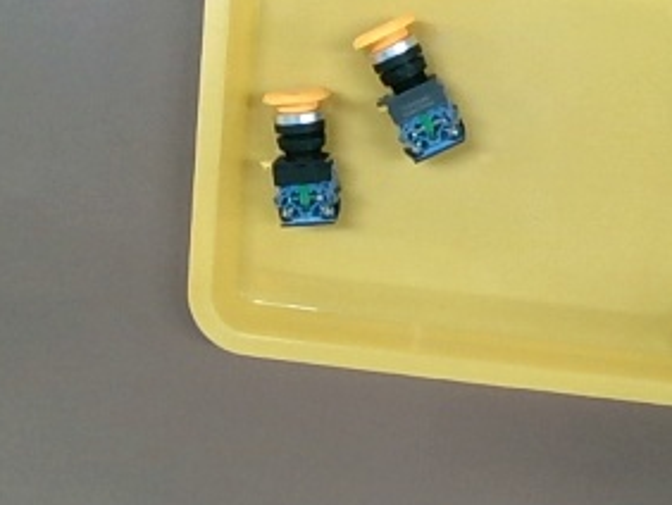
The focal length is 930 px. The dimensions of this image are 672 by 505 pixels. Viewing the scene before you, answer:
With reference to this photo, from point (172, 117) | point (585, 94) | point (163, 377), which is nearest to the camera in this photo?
point (585, 94)

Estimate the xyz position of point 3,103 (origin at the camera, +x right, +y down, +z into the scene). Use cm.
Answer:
(-20.0, -9.0, 57.4)

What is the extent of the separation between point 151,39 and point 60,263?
0.500ft

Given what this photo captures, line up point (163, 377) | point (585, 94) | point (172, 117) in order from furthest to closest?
point (163, 377)
point (172, 117)
point (585, 94)

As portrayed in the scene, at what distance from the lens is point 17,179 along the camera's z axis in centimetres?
58.5

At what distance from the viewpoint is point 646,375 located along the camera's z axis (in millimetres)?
541

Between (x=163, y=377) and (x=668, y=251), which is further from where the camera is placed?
(x=163, y=377)

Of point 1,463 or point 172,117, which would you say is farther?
point 1,463

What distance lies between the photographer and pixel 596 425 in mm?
569

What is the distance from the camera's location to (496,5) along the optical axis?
1.708ft

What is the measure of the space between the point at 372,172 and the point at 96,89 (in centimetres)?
17.3

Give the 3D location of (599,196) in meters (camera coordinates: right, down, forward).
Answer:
(0.158, -0.033, 0.539)

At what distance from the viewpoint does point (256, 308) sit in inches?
22.78

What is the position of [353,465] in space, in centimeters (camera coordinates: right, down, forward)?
(1.3, 13.7, 59.9)

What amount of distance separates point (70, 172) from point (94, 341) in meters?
0.109

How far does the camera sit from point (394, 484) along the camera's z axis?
0.598 meters

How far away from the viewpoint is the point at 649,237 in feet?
1.775

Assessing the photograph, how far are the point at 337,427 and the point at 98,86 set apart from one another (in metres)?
0.256

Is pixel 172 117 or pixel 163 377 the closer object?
pixel 172 117

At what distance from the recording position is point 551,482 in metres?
0.582

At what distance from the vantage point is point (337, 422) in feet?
1.947

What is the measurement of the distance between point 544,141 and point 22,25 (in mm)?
317

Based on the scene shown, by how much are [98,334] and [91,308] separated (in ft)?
0.058
